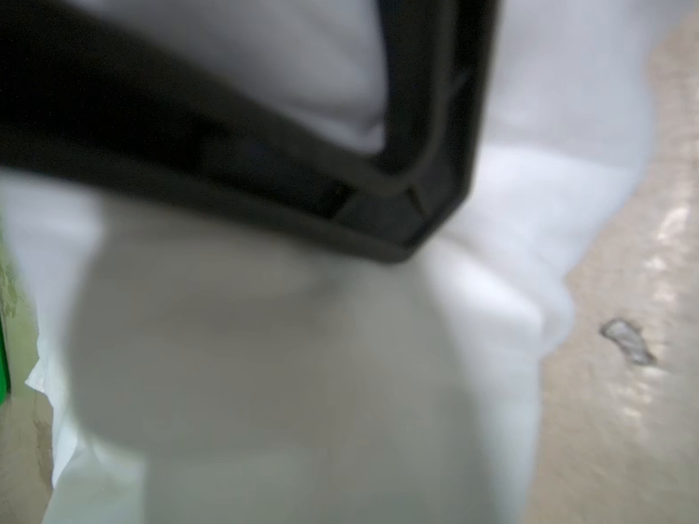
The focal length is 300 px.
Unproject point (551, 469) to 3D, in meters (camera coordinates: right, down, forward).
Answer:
(0.053, 0.052, 0.087)

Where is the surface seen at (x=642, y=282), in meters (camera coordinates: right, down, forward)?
(0.064, 0.004, 0.073)

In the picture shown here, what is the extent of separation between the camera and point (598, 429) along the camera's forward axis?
0.082m

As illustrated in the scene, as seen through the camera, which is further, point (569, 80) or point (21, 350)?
point (21, 350)

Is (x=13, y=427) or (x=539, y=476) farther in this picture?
(x=13, y=427)

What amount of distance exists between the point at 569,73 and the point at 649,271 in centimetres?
4.4

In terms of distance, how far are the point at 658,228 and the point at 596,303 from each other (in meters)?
0.019

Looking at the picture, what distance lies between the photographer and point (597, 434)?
0.269ft

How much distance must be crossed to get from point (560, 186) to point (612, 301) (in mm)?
29

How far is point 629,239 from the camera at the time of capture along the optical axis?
72 mm

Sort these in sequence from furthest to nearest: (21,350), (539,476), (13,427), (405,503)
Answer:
1. (13,427)
2. (21,350)
3. (539,476)
4. (405,503)

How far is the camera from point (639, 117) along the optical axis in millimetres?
67

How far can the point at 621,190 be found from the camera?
0.069 metres

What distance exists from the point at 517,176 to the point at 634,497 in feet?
0.257

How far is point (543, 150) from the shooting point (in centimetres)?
7.0

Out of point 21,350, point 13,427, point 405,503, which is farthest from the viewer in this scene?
point 13,427

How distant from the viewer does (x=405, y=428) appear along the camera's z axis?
0.066 meters

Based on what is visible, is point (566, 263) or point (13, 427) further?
point (13, 427)

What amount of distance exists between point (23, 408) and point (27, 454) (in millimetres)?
52

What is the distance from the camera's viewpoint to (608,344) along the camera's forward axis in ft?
0.256

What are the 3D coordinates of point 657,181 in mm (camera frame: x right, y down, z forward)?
(63, -16, 68)

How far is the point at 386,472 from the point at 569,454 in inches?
2.17

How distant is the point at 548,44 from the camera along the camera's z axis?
0.220 feet
